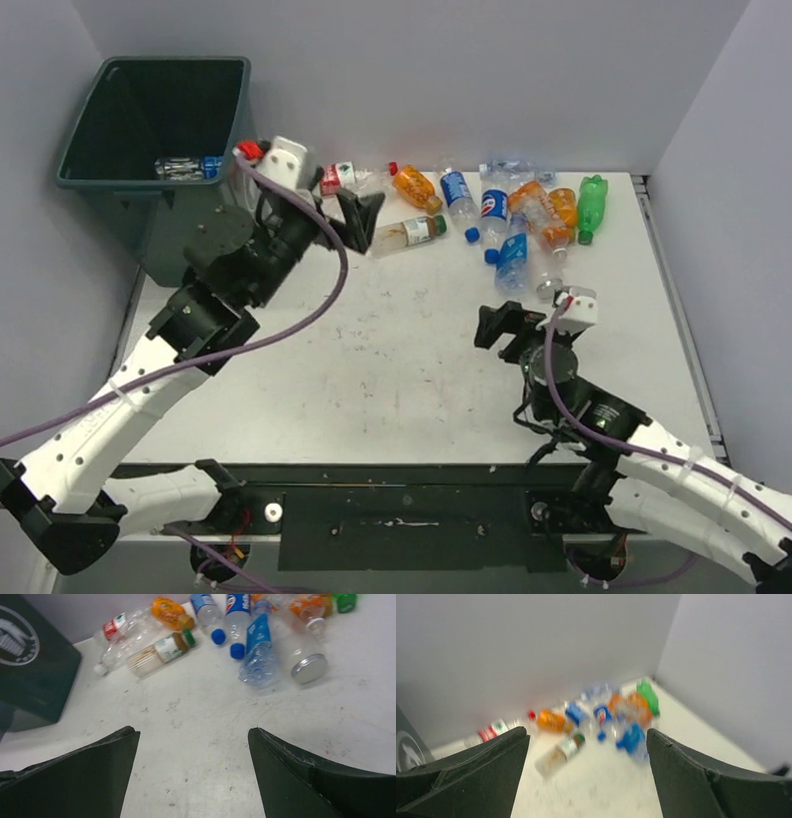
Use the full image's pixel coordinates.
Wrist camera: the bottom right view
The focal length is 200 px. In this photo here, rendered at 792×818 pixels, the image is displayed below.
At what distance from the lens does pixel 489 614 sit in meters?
0.464

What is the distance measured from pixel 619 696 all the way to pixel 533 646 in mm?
370

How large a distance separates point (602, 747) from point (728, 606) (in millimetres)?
601

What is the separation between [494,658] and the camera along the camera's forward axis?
53.5cm

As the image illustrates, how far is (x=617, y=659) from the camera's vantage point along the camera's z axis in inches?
30.96

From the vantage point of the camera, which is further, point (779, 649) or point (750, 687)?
point (750, 687)

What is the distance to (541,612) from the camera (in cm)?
52.3

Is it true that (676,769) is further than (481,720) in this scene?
No

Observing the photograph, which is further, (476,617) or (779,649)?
(779,649)

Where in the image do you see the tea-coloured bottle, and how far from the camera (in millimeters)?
[562,752], 591 millimeters

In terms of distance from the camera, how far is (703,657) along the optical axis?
0.755m

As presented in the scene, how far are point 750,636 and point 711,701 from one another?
262 millimetres

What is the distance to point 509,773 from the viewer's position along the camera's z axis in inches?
4.56

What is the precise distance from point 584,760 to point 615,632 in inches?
17.40

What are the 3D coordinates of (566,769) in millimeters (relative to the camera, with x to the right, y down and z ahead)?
(-78, 181, 601)

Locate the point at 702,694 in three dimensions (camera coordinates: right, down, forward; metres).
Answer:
(0.441, -0.056, 0.810)

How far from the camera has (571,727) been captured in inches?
26.76

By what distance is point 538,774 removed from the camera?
0.584m
